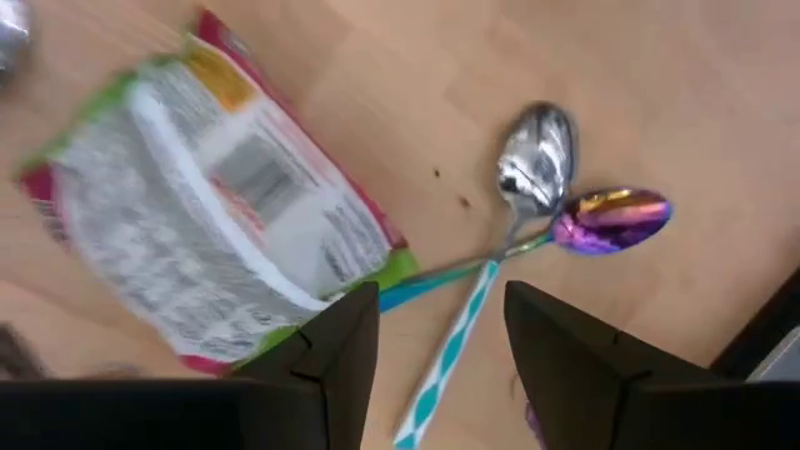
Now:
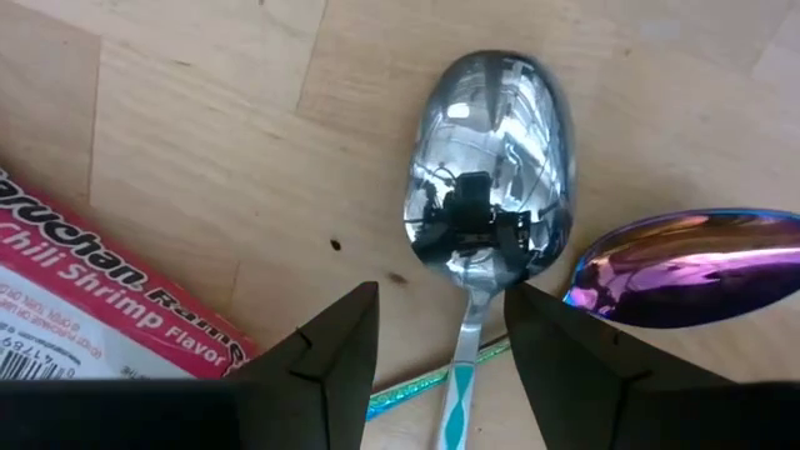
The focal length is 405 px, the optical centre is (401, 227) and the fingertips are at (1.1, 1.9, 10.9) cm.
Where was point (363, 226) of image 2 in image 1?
[457, 168]
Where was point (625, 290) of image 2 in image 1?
[589, 224]
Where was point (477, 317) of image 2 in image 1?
[514, 232]
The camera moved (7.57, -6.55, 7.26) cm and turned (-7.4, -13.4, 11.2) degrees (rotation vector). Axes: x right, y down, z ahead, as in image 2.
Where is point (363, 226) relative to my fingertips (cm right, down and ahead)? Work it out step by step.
Same point in image 1: (457, 168)
Lens distortion: small
With the camera's turn undone = (457, 168) rotated by (7.4, 13.4, -11.2) degrees = (542, 87)
Parallax in x = 542 - 363 = 179 px
Pixels from centre = 542 - 401 = 141 px
Depth = (focal length · move right - pixels from centre · move ahead) / parallax = (405 · 7.57 - 141 · 7.26) / 179 = (3065.85 - 1023.66) / 179 = 2042.19 / 179 = 11.4 cm
Right of the camera = (x - centre x) · depth / focal length = (363 - 401) · 11.4 / 405 = -1.1 cm
Down from the camera = (y - centre y) · depth / focal length = (226 - 227) · 11.4 / 405 = 0.0 cm
From the fingertips = (right, down, depth) - fingertips = (-1.1, 0.0, 11.4) - (1.1, 1.9, 10.9) = (-2.2, -1.9, 0.5) cm
Between the fingers? maybe
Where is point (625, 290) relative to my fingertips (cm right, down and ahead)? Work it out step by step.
Same point in image 1: (589, 224)
Lens distortion: small
With the camera's turn undone = (589, 224) rotated by (7.4, 13.4, -11.2) degrees = (714, 113)
Parallax in y = 113 - 290 = -177 px
Pixels from centre = 113 - 227 = -114 px
Depth = (focal length · move down - pixels from centre · move ahead) / parallax = (405 · (-6.55) - (-114) · 7.26) / (-177) = (-2652.75 - (-827.64)) / (-177) = -1825.11 / (-177) = 10.3 cm
Right of the camera = (x - centre x) · depth / focal length = (625 - 401) · 10.3 / 405 = 5.7 cm
Down from the camera = (y - centre y) · depth / focal length = (290 - 227) · 10.3 / 405 = 1.6 cm
From the fingertips = (right, down, depth) - fingertips = (5.7, 1.6, 10.3) - (1.1, 1.9, 10.9) = (4.6, -0.3, -0.6) cm
Between the fingers? maybe
